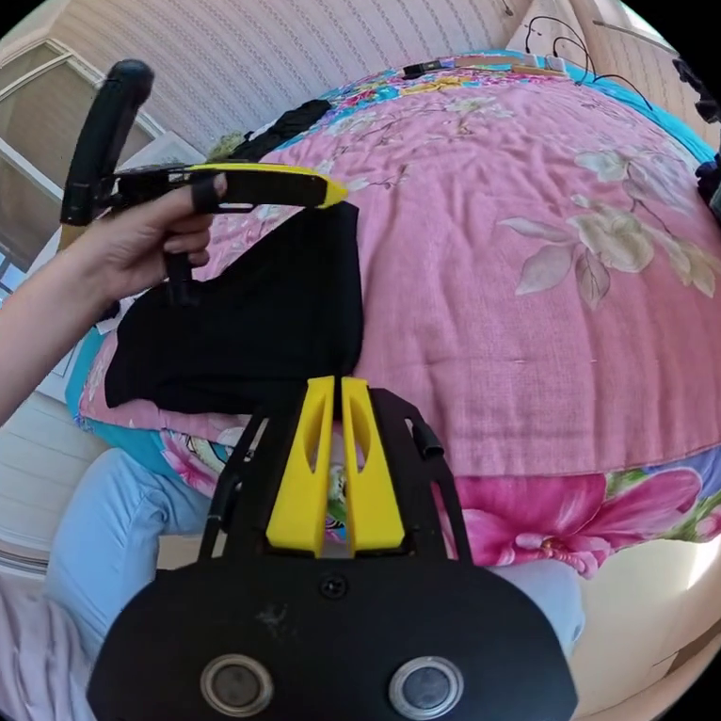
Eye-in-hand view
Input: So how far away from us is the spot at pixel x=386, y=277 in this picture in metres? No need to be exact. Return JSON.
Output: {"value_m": 0.22}
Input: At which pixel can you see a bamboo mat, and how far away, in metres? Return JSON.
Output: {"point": null, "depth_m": null}
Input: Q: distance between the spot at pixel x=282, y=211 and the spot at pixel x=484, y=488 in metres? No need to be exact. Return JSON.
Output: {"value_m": 0.47}
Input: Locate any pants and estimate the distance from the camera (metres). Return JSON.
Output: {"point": [258, 323], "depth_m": 0.26}
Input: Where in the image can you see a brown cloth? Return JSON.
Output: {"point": null}
